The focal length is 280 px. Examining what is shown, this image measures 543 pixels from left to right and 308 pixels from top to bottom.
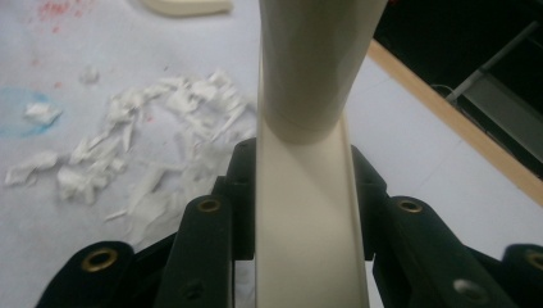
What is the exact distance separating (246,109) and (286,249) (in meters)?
0.198

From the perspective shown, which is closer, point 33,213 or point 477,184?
point 33,213

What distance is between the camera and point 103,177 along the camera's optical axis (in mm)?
179

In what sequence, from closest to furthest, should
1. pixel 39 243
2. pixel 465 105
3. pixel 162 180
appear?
pixel 39 243
pixel 162 180
pixel 465 105

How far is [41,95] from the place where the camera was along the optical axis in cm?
20.1

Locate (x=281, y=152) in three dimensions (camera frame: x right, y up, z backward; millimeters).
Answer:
(3, 1, -88)

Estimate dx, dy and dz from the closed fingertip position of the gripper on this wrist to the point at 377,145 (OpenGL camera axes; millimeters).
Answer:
(100, 15, -174)

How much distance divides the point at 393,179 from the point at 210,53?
0.222 m

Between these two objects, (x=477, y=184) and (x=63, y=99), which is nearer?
(x=63, y=99)

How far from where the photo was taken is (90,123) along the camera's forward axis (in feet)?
0.656

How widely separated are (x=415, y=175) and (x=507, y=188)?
0.133 meters

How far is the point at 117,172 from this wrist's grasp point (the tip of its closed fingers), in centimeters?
13.2

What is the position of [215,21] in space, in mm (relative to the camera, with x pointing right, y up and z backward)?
(-65, 155, -325)

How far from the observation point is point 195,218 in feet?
0.222

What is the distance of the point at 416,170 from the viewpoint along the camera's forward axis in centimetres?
28.4

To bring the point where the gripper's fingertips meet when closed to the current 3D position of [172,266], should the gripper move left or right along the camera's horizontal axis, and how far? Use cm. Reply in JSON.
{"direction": "left", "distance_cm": 2.8}

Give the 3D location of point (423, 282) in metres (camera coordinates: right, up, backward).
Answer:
(0.028, -0.024, -0.052)

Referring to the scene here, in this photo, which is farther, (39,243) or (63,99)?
(63,99)

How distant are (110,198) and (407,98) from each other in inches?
13.79

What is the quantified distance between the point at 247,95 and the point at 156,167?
0.113 m

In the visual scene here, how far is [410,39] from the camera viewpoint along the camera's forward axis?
5.168 feet

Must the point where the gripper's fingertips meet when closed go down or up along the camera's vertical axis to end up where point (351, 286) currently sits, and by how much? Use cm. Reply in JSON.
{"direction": "down", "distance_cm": 2.5}

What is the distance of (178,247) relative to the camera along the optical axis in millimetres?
59

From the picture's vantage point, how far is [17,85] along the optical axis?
0.200 meters

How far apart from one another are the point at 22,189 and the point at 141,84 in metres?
0.115

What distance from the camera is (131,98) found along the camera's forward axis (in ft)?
0.724

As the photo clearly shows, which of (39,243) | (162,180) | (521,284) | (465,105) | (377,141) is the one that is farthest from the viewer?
(465,105)
